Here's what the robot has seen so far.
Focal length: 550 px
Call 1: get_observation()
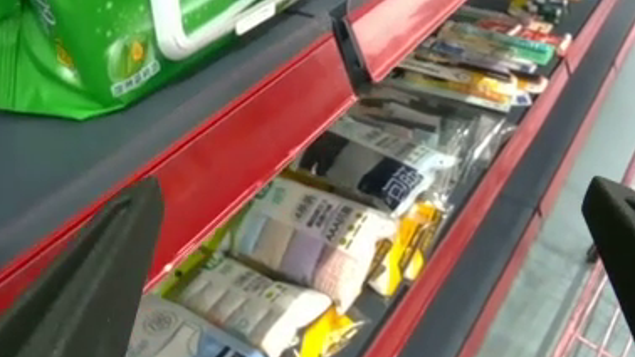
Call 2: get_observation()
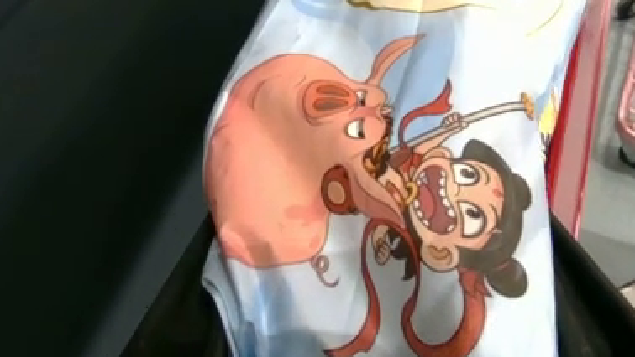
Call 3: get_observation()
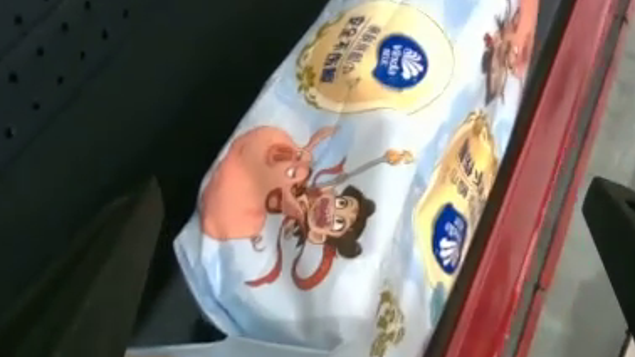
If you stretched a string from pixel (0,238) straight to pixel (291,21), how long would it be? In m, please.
0.242 m
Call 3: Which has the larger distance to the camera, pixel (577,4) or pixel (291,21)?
pixel (291,21)
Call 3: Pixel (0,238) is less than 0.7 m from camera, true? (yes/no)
yes
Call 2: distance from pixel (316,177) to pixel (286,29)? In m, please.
0.032 m
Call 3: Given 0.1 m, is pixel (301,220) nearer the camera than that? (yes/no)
no
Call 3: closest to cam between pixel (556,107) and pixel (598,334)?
pixel (556,107)
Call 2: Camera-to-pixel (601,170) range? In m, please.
1.245 m
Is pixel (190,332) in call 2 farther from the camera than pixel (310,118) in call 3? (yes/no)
no
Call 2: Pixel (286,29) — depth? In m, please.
0.105 m
